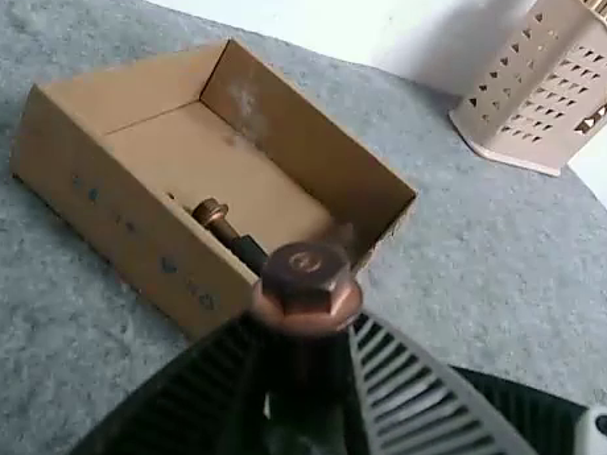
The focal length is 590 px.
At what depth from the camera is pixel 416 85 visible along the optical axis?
62.9 centimetres

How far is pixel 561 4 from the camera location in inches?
23.25

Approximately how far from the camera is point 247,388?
0.10 meters

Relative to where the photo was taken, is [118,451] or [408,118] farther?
[408,118]

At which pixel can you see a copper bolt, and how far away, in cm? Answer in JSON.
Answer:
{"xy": [306, 281], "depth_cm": 11.1}

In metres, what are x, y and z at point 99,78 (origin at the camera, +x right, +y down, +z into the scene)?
(-0.109, -0.080, 0.324)

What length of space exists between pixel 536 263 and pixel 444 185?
10.6cm

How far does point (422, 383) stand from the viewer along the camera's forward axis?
0.10 metres

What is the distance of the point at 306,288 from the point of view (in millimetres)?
110

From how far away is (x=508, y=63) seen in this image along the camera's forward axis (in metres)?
0.65

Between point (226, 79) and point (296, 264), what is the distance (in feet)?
1.08

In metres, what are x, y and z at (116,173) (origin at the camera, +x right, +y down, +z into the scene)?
(-0.087, -0.025, 0.281)

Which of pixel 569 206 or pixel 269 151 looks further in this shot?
pixel 569 206

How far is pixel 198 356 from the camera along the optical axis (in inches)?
4.30

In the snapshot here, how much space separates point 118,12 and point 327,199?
0.21 meters

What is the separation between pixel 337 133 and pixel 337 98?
5.63 inches

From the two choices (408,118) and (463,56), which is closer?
(408,118)

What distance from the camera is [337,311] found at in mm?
114
